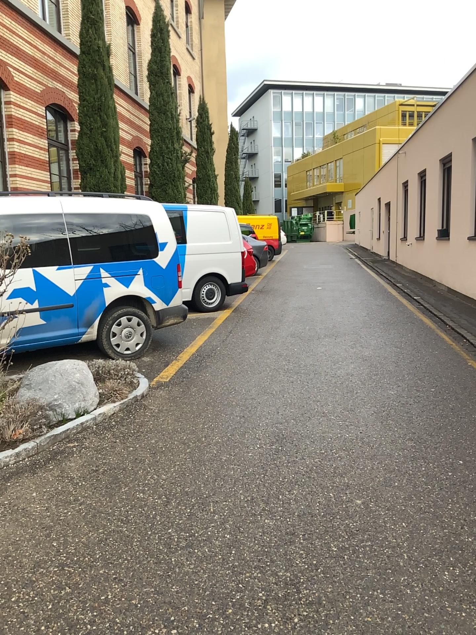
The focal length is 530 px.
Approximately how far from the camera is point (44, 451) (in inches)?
141

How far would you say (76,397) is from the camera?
13.4 ft

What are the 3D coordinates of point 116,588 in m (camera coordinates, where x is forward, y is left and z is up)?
(2.26, 0.52, -1.19)

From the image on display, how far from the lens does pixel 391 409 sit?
432 cm

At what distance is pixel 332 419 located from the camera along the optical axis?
13.5 feet

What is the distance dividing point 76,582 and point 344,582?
3.80ft

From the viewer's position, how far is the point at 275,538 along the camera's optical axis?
2.60 meters

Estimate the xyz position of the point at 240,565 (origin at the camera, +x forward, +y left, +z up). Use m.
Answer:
(2.40, -0.02, -1.16)

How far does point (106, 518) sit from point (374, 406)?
244cm

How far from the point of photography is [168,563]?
7.94 ft

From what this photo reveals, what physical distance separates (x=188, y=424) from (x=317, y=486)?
1.30 m

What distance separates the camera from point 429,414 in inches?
167

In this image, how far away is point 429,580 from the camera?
2297mm

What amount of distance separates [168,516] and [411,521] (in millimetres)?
1273

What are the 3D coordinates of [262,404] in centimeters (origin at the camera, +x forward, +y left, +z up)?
(448, -22, -80)

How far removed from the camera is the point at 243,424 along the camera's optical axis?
407 centimetres

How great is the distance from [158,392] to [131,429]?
0.85 meters

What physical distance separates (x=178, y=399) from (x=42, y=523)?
1.98 metres
